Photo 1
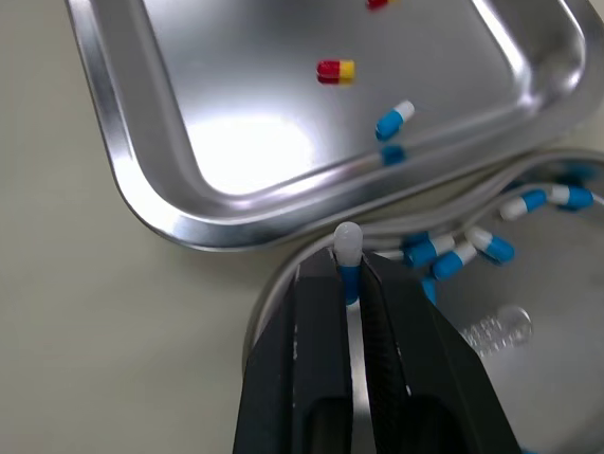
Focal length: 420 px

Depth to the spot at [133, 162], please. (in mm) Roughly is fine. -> approximately 158 mm
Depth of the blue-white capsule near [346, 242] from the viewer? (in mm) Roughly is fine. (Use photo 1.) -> approximately 99 mm
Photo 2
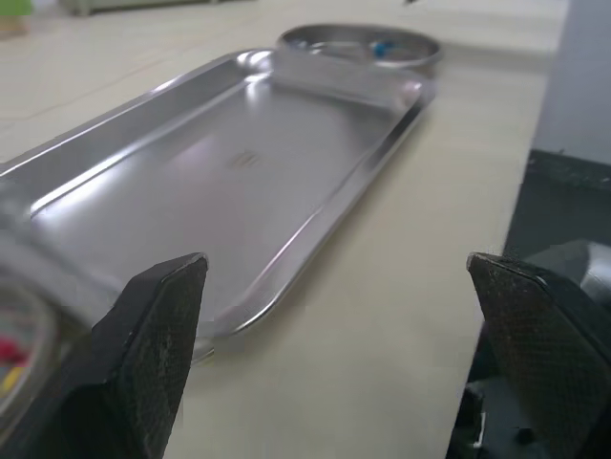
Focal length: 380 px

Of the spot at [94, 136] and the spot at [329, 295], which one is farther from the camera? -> the spot at [94, 136]
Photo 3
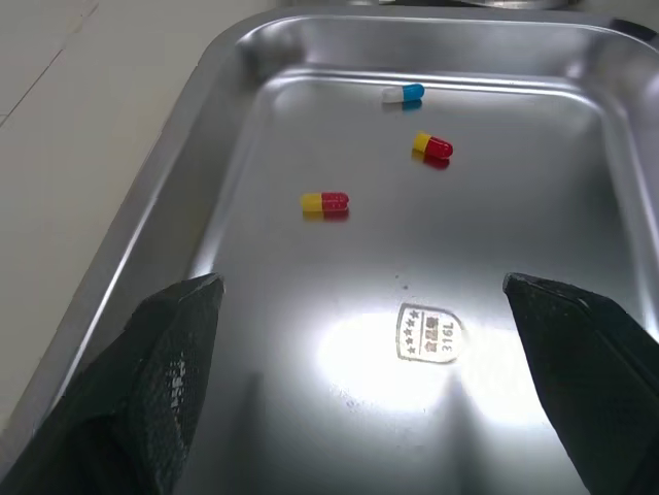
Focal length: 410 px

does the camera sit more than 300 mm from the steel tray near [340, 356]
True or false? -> false
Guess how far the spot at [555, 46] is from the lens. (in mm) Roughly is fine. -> approximately 188 mm
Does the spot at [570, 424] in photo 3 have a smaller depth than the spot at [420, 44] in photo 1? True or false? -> true
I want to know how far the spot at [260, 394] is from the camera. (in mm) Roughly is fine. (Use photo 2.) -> approximately 145 mm
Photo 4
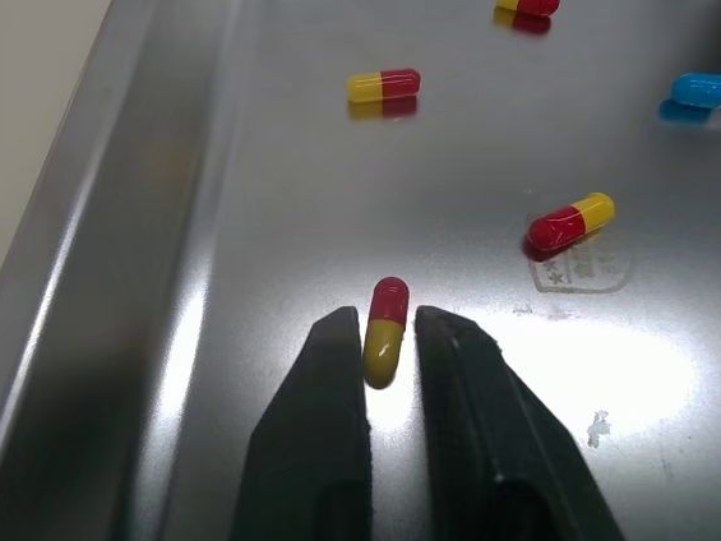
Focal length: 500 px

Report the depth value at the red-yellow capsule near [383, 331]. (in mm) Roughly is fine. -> approximately 99 mm
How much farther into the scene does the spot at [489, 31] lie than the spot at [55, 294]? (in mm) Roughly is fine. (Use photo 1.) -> approximately 31 mm
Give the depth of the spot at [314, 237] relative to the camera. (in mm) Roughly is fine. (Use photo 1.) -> approximately 154 mm
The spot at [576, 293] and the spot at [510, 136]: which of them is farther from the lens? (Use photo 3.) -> the spot at [510, 136]
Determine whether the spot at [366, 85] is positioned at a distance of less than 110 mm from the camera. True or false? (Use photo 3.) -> false
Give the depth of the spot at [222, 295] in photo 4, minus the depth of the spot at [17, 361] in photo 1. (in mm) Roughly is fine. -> -56 mm
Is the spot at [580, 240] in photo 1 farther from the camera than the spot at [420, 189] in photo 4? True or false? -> true
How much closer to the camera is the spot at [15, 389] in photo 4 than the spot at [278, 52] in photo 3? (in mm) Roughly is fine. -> 132 mm
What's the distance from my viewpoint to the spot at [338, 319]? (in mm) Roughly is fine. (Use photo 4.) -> approximately 90 mm
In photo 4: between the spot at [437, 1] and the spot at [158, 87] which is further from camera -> the spot at [437, 1]
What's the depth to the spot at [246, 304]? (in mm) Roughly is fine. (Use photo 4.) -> approximately 107 mm
